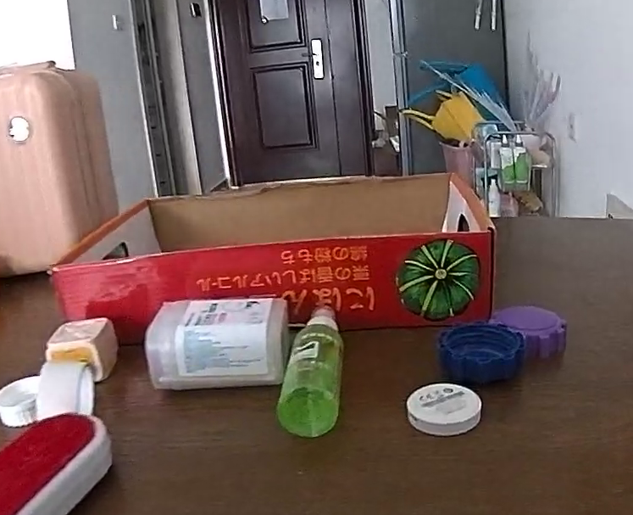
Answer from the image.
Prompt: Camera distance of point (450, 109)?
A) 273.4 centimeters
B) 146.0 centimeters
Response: A) 273.4 centimeters

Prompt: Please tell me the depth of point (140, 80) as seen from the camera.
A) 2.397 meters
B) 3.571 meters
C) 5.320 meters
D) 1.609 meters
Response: B) 3.571 meters

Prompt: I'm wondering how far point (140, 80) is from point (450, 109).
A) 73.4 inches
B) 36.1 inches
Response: A) 73.4 inches

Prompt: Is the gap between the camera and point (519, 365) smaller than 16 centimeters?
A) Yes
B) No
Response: B) No

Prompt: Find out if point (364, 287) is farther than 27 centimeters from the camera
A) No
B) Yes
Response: B) Yes

